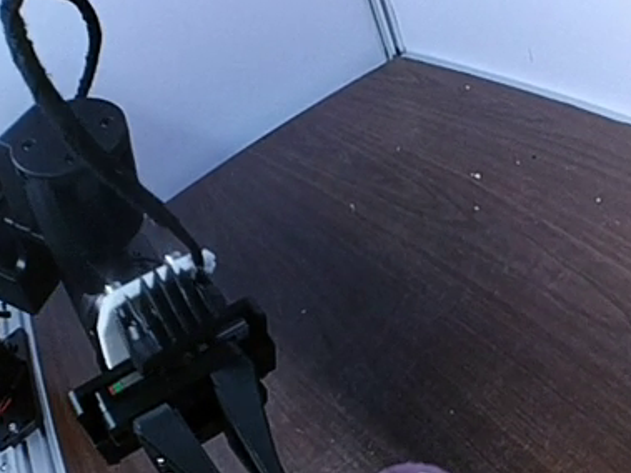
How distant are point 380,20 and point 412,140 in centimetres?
34.3

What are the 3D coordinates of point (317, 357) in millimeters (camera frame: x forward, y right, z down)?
(485, 1, 105)

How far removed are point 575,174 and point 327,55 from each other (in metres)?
0.508

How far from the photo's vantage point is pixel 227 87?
855 mm

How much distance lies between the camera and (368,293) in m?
0.521

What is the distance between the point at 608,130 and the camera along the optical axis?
57.7 cm

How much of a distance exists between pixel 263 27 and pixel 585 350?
680 millimetres

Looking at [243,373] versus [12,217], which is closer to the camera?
[243,373]

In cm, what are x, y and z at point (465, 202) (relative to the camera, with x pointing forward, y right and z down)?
(56.8, 15.3, -3.6)

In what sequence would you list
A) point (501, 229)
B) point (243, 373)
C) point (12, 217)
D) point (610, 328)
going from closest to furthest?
point (243, 373) → point (12, 217) → point (610, 328) → point (501, 229)

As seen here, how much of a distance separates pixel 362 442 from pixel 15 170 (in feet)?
0.992

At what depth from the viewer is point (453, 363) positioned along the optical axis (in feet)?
1.400

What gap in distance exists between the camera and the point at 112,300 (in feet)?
0.618

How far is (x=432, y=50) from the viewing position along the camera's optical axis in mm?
883

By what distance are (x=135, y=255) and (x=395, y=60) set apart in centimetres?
74.1

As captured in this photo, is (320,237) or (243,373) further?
(320,237)

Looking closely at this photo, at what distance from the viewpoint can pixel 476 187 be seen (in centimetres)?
58.1

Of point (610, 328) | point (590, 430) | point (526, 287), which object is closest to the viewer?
point (590, 430)

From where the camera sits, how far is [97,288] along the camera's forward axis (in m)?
0.264

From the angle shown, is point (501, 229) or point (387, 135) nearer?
point (501, 229)

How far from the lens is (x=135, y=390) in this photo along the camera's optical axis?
231 mm

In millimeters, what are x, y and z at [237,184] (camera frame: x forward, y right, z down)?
(771, -108, -72)

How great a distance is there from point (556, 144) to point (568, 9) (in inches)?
6.76
